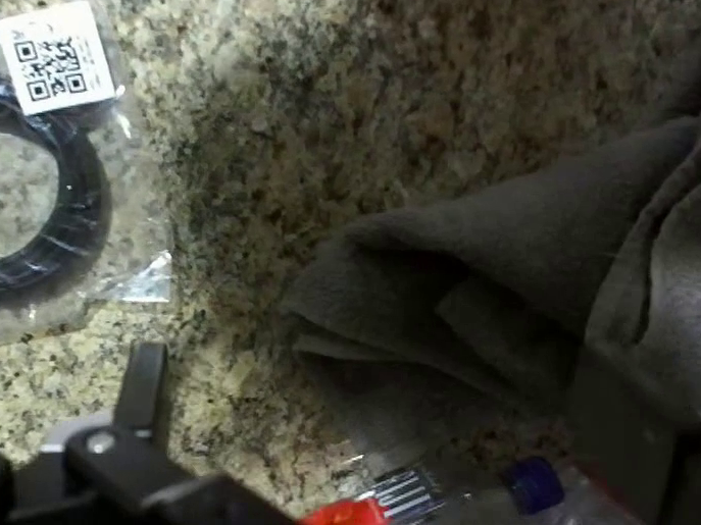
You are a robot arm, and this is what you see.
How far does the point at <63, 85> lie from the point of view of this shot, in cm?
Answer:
Roughly 38.2 centimeters.
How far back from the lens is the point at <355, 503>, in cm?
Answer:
Roughly 45.5 centimeters.
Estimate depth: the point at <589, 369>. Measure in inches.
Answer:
Roughly 6.4 inches.
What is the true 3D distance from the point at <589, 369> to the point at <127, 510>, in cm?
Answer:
Roughly 10.4 centimeters.
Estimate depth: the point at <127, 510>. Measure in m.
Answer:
Roughly 0.094 meters.
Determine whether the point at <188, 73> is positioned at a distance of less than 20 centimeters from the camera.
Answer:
No.
